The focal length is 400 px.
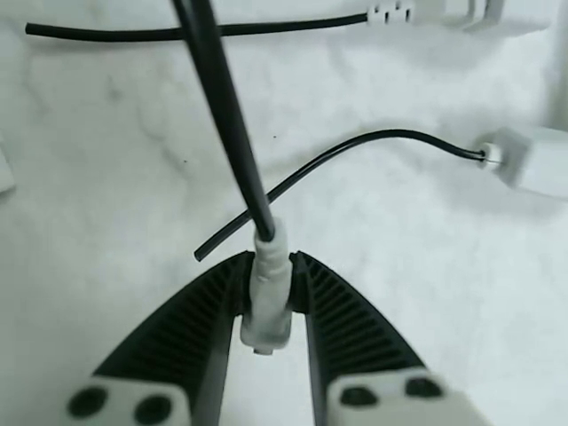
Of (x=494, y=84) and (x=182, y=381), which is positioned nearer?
(x=182, y=381)

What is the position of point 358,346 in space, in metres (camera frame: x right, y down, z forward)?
(0.018, 0.031, 0.090)

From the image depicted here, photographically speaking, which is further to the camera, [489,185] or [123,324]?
[123,324]

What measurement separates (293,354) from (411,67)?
0.443ft

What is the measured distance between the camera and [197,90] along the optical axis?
0.163 meters

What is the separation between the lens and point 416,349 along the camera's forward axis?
0.611 ft

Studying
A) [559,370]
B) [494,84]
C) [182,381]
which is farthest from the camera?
[559,370]

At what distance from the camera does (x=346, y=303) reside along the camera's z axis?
0.348 ft

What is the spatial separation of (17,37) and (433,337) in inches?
8.56

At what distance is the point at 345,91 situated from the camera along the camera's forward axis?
16.0cm

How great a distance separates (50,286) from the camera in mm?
187

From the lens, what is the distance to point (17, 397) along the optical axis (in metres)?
0.202

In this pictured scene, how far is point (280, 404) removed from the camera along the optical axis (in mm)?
197

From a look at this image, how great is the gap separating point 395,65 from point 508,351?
0.449ft

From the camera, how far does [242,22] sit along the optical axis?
155mm

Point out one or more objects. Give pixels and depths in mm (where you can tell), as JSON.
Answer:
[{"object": "white plug", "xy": [264, 311], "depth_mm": 120}, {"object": "black cord", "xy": [221, 115]}]

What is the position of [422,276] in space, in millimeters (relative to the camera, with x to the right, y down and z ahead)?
(63, 30, 177)

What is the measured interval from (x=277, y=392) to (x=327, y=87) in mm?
143
